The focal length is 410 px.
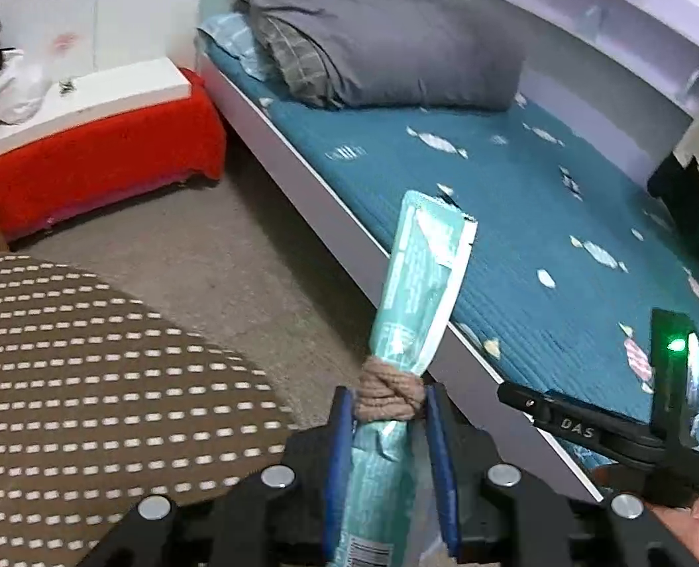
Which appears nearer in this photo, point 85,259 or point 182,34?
point 85,259

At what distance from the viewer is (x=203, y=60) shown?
122.9cm

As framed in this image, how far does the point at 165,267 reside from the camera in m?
1.109

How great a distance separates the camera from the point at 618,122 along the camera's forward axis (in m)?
1.239

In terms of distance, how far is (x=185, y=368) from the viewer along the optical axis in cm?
19.6

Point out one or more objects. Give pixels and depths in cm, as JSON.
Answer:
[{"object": "polka-dot table", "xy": [52, 384], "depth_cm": 17.0}, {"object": "teal wrapper", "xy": [410, 317], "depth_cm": 13.1}]

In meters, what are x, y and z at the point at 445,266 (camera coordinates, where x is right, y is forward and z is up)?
(0.032, 0.134, 0.006)

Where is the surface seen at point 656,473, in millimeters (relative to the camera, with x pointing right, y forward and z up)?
(171, 162, -108)

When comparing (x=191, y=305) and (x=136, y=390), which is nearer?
(x=136, y=390)

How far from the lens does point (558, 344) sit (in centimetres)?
63.6

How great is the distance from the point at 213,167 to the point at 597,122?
4.811ft

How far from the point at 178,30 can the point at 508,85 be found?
1.179 m

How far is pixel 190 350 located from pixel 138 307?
4.4 cm

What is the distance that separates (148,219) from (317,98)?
0.679 meters

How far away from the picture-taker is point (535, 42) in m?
1.381

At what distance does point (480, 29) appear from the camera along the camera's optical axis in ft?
3.560

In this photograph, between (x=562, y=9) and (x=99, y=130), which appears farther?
(x=562, y=9)

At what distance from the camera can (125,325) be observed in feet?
0.665
